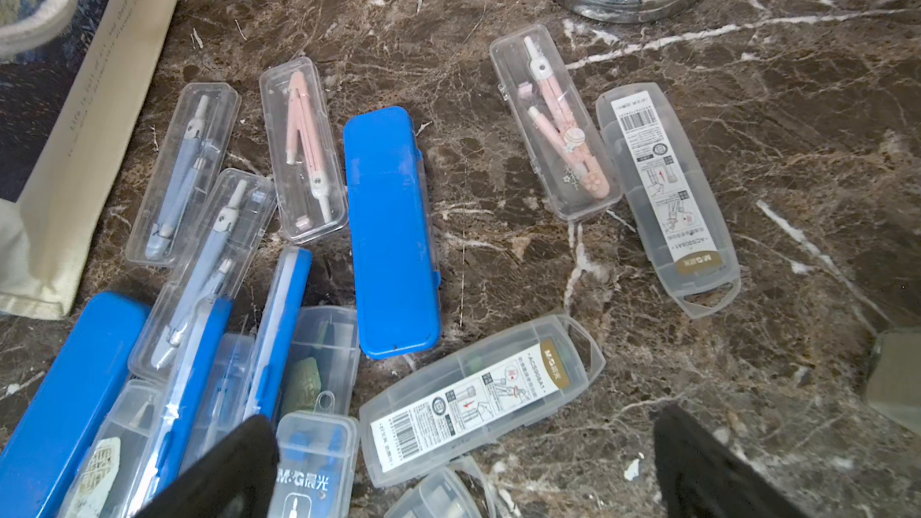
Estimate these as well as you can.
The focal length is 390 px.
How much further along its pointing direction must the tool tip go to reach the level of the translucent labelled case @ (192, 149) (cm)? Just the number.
22.3
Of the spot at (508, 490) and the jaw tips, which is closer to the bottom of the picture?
the spot at (508, 490)
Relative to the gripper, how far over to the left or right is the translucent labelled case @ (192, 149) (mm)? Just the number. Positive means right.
-210
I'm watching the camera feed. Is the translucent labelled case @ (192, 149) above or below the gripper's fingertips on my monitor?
above
